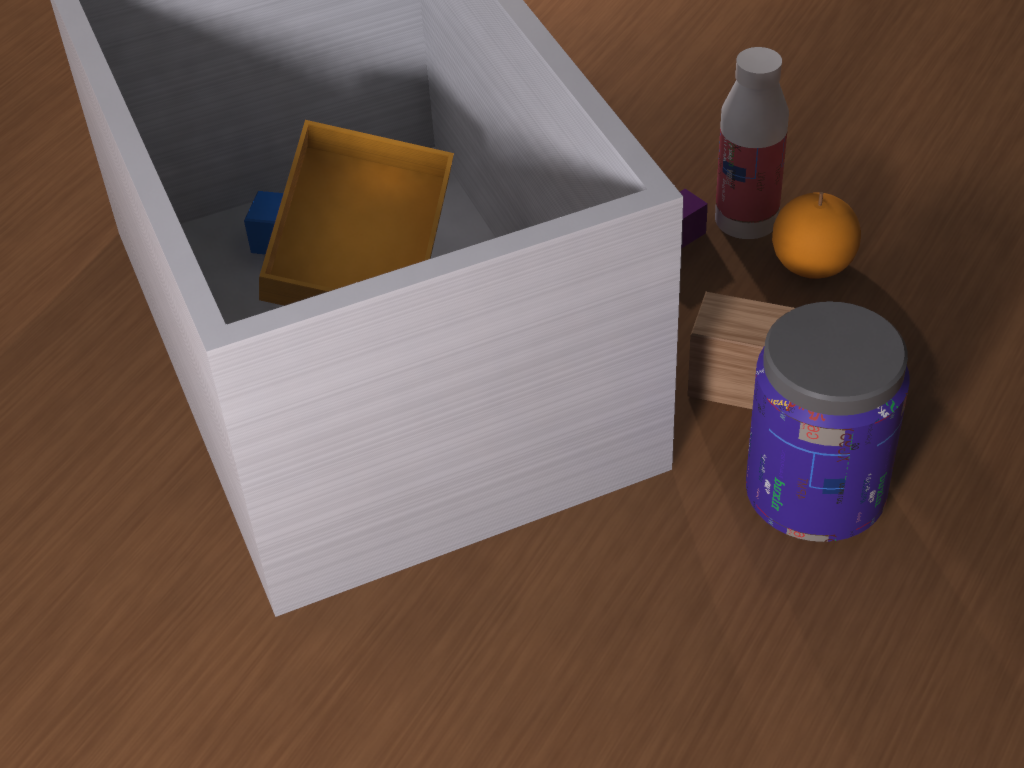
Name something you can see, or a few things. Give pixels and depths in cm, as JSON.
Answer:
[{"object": "bottle", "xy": [752, 147], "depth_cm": 108.5}, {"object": "jar", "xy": [826, 420], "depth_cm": 87.6}]

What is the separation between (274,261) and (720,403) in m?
0.299

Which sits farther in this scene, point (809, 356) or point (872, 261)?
point (872, 261)

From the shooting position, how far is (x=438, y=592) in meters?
0.942

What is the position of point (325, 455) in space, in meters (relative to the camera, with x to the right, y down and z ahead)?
(-0.100, 0.038, 0.860)

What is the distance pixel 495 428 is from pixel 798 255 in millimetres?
293

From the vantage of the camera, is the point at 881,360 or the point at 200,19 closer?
the point at 881,360

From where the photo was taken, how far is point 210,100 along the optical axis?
3.673 feet

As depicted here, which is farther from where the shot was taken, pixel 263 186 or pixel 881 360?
pixel 263 186

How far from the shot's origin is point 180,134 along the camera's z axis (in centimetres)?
112.8

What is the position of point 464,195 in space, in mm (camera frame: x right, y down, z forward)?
(-35, -140, 1188)

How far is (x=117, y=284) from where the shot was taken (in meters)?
1.142

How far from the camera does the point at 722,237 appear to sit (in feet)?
3.762

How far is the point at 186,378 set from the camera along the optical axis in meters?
0.990

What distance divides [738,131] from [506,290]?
317 mm

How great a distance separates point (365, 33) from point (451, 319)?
38.0 centimetres

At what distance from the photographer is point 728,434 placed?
101.7 cm

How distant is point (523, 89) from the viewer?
98.4cm
